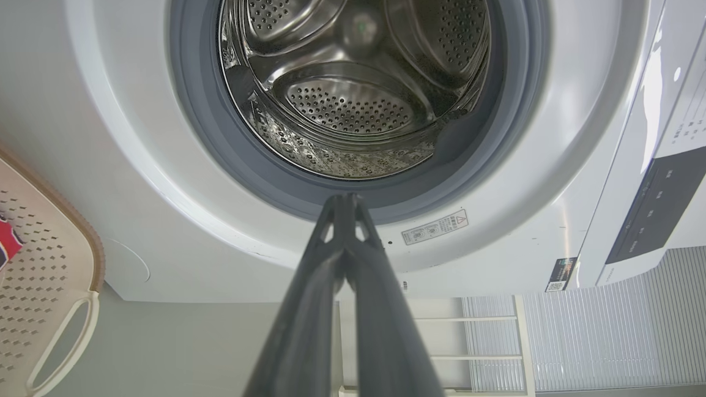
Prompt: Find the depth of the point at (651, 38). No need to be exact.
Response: The point at (651, 38) sits about 0.22 m away.

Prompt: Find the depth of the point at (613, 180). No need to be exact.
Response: The point at (613, 180) sits about 0.30 m away.

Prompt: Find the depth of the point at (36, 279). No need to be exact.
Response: The point at (36, 279) sits about 0.36 m away.

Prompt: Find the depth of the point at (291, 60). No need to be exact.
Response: The point at (291, 60) sits about 0.64 m away.

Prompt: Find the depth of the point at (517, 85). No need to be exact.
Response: The point at (517, 85) sits about 0.27 m away.

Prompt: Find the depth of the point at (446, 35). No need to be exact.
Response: The point at (446, 35) sits about 0.57 m away.

